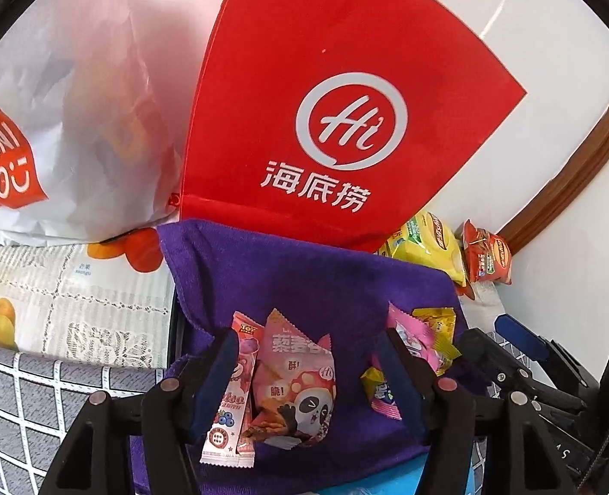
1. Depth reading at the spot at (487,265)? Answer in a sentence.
The depth is 17 inches.
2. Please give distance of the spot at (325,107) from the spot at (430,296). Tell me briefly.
Close to 11 inches.
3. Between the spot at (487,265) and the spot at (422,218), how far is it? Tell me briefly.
Close to 8 inches.
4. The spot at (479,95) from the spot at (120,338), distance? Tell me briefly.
approx 13 inches
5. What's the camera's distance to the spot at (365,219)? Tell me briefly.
Close to 10 inches.
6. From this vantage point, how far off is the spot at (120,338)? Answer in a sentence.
The camera is 6 inches from the spot at (120,338).
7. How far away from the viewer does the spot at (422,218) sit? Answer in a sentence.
It's 14 inches away.
